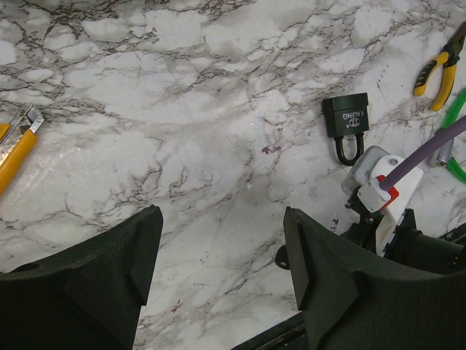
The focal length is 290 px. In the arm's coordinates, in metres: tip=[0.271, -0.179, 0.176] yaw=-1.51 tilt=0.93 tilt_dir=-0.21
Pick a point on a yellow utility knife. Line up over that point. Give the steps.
Yellow utility knife: pixel (18, 138)
Spot straight below the gripper: (176, 197)
Gap right in the picture ≈ -0.137 m
Gap up in the picture ≈ 0.053 m
Picture right, in the arm's axes = (cos(yaw), sin(yaw)) = (cos(-1.51), sin(-1.51)) = (0.061, -0.998)
Picture up, in the arm's axes = (-sin(yaw), cos(yaw)) = (0.998, 0.061)
Move = gap right · picture right + gap up · picture up = -0.137 · (0.061, -0.998) + 0.053 · (0.998, 0.061) = (0.045, 0.140) m
Target = tip + move = (0.271, -0.179) + (0.045, 0.140) = (0.316, -0.039) m
Distance to move = √(0.045² + 0.140²) = 0.147 m
Lined up to begin with (within 0.02 m)? 0.147 ≥ 0.02, so no
